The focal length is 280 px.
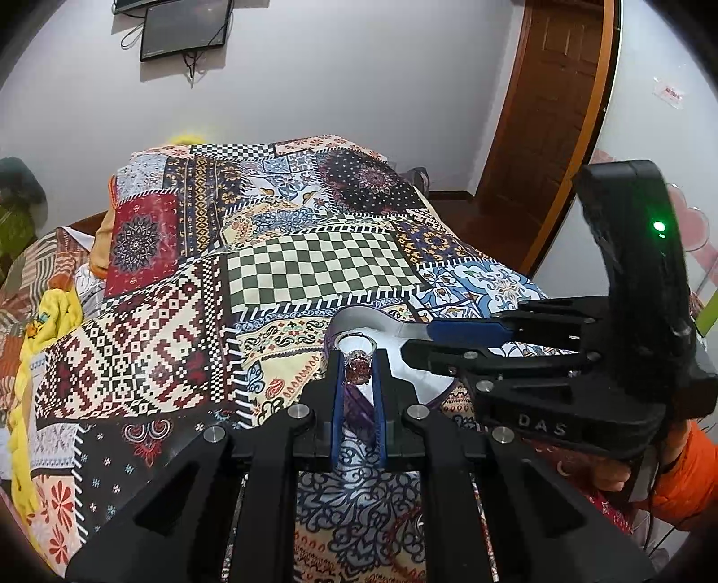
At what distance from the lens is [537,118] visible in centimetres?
131.5

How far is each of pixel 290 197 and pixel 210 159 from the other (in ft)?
0.855

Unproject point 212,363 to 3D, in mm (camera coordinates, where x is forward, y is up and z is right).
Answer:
(199, -61, -122)

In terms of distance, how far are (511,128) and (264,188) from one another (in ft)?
6.285

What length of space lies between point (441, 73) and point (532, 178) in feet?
3.033

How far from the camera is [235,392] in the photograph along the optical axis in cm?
17.9

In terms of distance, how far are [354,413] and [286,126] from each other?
56.67 inches

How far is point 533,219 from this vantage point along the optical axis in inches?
61.82

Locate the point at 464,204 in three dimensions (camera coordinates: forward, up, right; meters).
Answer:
(2.106, 0.704, 0.871)

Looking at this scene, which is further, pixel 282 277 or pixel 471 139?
pixel 471 139

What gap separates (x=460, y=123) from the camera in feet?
5.364

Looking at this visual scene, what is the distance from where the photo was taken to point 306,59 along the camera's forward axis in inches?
38.39

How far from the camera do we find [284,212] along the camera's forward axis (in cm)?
44.5

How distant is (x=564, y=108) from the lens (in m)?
1.095

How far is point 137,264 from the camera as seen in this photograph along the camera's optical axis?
377 mm

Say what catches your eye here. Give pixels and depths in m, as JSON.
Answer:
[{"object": "red stone", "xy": [357, 370], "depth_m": 0.129}, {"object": "wooden door", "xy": [548, 112], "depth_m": 1.221}]

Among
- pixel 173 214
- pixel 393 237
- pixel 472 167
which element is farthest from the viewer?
pixel 472 167

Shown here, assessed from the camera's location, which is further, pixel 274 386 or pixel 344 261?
pixel 344 261
